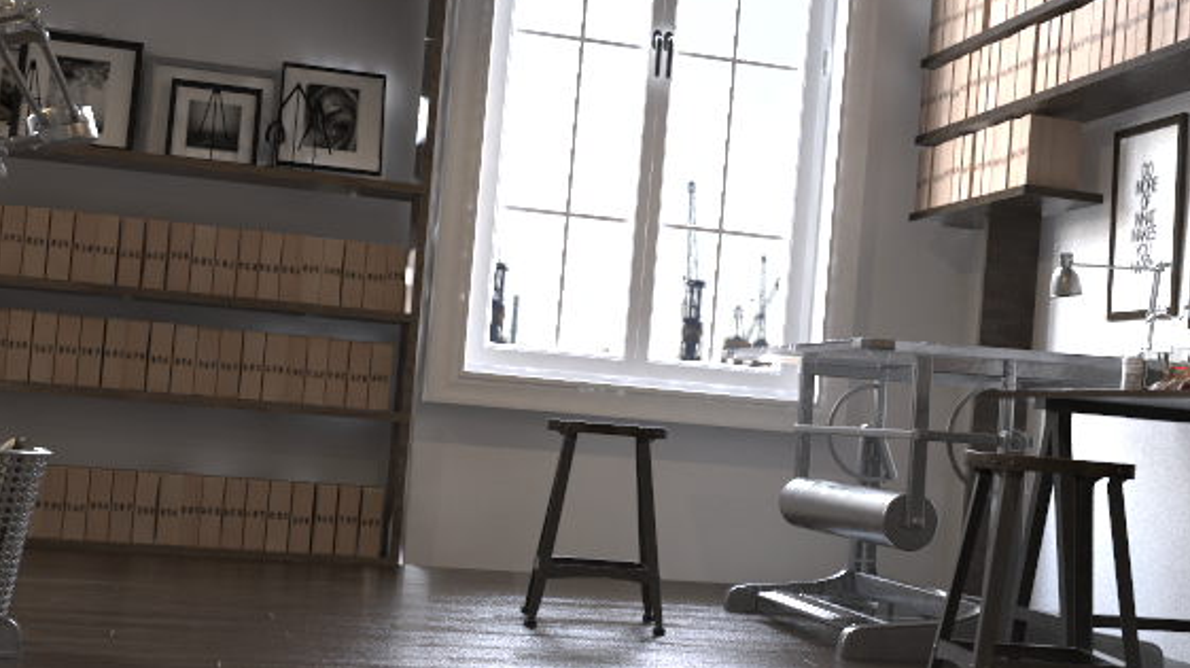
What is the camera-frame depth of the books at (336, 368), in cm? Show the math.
Edges: (339, 338), (335, 407)
True size across the line of sight ~ 22.8 cm
Size in pixels = sqrt((339 - 335)**2 + (407 - 338)**2) = 69 px
Focal length ~ 1880 px
Distance = focal length * true size / size in pixels = 1880 * 22.8 / 69 = 621.2 cm
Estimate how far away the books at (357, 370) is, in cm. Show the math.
Edges: (361, 340), (355, 409)
True size across the line of sight ~ 22.8 cm
Size in pixels = sqrt((361 - 355)**2 + (409 - 340)**2) = 69 px
Distance = focal length * true size / size in pixels = 1880 * 22.8 / 69 = 621.2 cm
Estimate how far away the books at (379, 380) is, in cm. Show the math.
Edges: (383, 342), (378, 410)
True size across the line of sight ~ 22.6 cm
Size in pixels = sqrt((383 - 378)**2 + (410 - 342)**2) = 68 px
Distance = focal length * true size / size in pixels = 1880 * 22.6 / 68 = 624.8 cm
